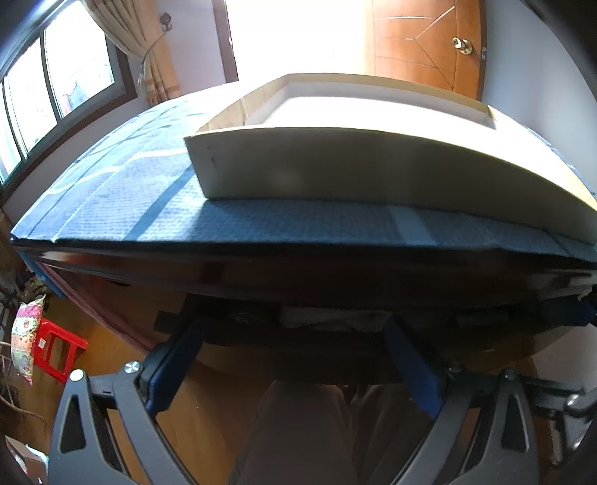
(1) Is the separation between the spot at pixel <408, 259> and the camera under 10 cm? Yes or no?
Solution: yes
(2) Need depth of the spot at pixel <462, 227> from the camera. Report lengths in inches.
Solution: approximately 2.8 in
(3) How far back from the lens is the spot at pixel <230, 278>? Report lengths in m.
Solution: approximately 0.088 m
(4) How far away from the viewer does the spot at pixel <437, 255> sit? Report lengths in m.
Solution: approximately 0.067 m
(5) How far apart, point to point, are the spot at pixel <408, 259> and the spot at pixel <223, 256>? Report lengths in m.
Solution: approximately 0.064 m
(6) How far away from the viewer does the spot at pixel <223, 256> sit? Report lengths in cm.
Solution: approximately 7.9 cm
